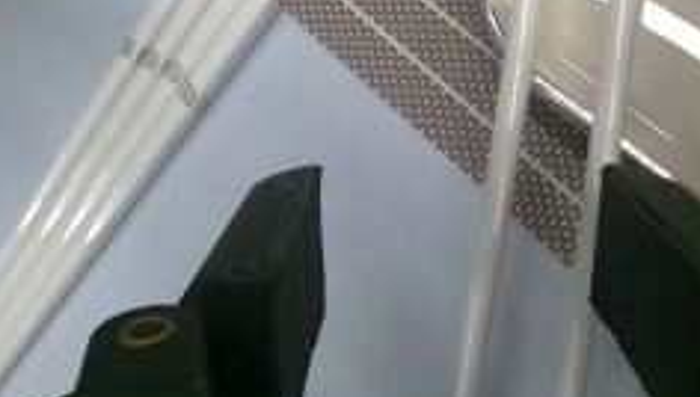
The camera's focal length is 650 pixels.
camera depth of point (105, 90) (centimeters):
18.5
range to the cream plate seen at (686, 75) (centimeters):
12.8
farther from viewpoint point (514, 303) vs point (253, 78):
point (253, 78)
